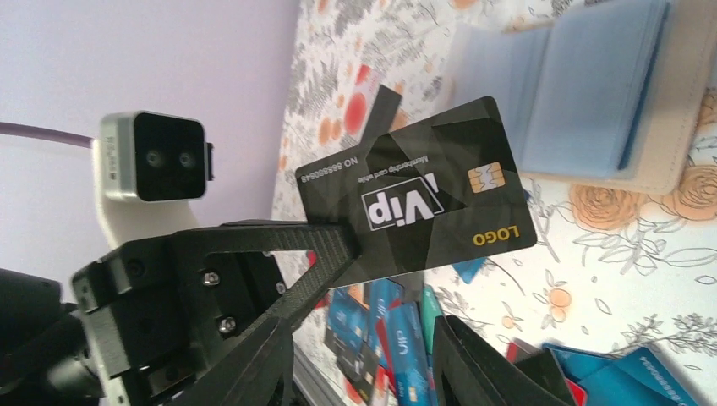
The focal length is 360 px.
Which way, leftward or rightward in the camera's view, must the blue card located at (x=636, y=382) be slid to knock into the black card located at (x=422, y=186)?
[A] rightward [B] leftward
B
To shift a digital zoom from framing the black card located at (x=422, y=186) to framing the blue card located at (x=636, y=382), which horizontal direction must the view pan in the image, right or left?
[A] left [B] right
B
